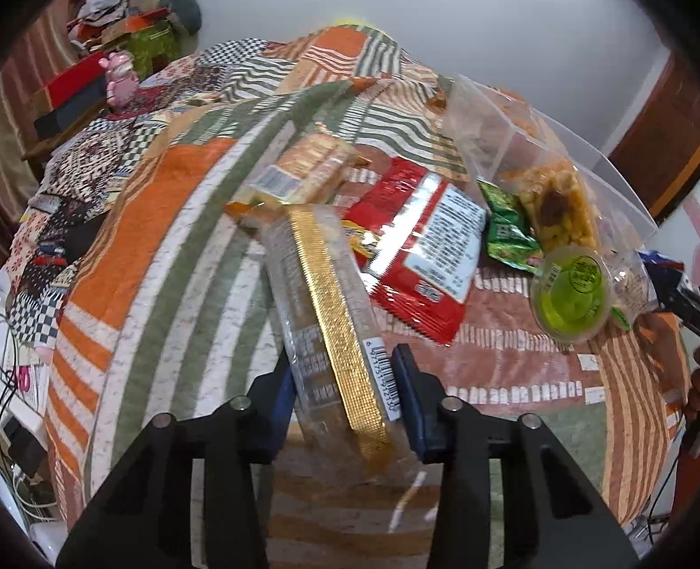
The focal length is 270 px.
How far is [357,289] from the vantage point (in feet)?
0.36

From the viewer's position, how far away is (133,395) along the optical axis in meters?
0.08

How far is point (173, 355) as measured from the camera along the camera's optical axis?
4.09 inches

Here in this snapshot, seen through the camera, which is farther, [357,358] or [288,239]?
[288,239]

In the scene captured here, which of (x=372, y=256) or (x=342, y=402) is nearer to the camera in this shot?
(x=342, y=402)

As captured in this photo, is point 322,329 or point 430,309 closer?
point 322,329

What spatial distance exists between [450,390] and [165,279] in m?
0.15

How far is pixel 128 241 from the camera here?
0.511 ft

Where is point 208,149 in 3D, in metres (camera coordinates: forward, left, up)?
(0.198, 0.126, 0.120)

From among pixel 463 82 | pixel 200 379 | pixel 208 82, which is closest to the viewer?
pixel 200 379

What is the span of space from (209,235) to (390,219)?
10.1 cm

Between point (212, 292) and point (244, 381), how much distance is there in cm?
4.8

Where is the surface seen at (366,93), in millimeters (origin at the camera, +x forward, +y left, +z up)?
(281, -21, 238)

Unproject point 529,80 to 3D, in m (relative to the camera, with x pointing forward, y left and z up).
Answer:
(1.065, -1.125, 1.272)

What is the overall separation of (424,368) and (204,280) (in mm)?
119

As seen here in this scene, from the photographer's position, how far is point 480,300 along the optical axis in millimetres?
150

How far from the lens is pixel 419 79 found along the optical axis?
0.42 metres

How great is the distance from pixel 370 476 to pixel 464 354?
80mm

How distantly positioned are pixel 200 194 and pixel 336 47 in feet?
1.99

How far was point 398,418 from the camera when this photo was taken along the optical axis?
8.7 cm

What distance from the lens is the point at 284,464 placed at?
0.318ft

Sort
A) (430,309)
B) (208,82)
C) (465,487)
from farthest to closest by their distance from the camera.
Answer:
(208,82)
(430,309)
(465,487)

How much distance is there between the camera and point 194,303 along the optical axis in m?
0.12
